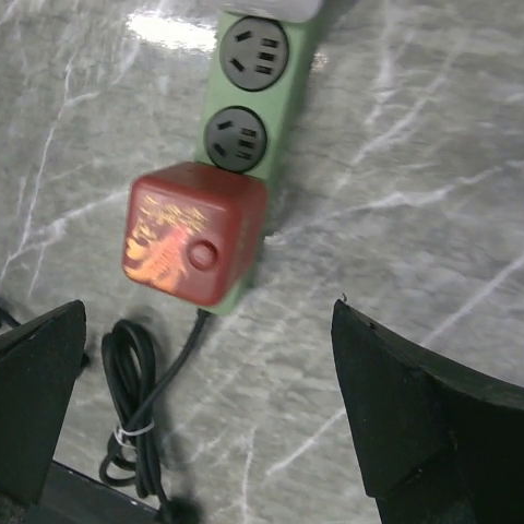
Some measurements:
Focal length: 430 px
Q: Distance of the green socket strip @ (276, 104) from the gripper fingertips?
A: 130 millimetres.
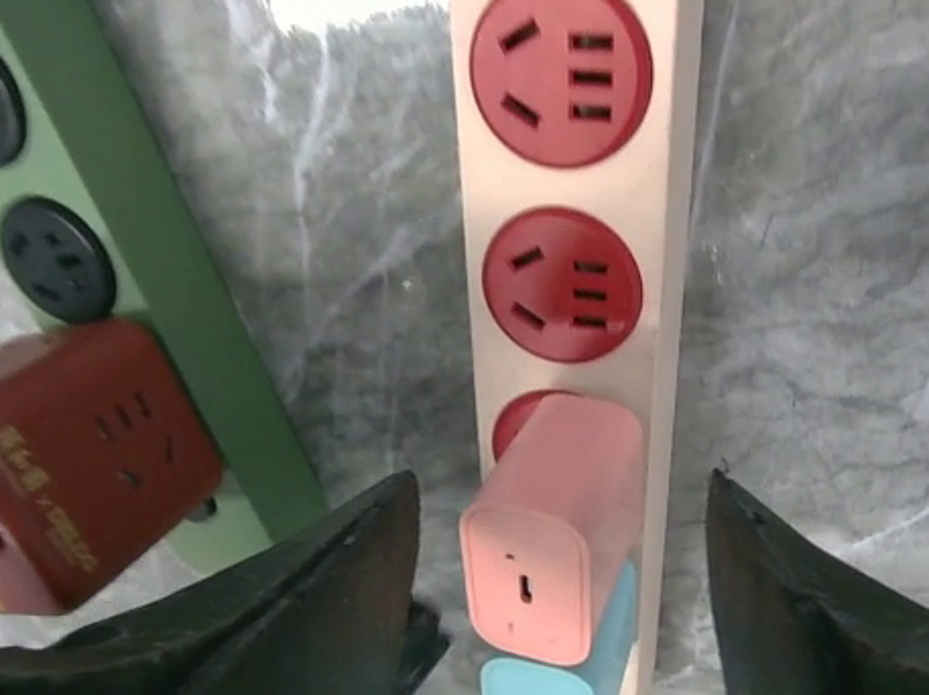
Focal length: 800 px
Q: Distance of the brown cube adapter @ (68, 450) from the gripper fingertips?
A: 124 millimetres.
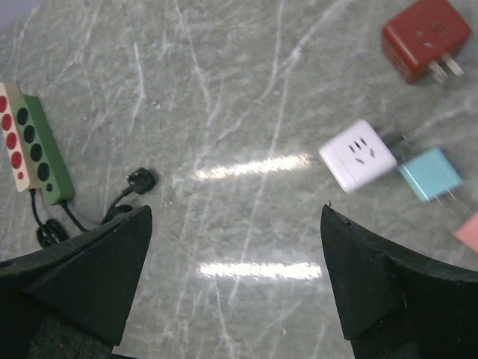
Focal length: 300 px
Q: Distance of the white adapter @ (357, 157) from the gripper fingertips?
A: 191 millimetres.
